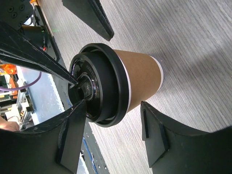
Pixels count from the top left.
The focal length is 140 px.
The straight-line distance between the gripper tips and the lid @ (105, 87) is 3.6 centimetres.
